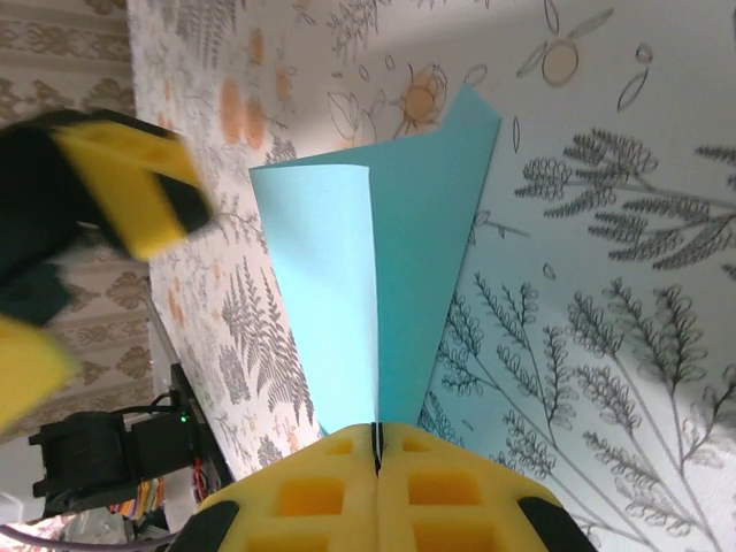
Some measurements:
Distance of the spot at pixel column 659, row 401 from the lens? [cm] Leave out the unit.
9.5

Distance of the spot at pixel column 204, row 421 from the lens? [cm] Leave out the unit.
48.2

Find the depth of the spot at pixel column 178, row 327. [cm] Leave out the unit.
53.4

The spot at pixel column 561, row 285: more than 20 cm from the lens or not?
nope

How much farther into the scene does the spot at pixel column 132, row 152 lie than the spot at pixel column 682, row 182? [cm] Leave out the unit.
7.2

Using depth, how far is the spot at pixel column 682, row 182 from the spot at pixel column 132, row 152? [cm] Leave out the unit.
16.4

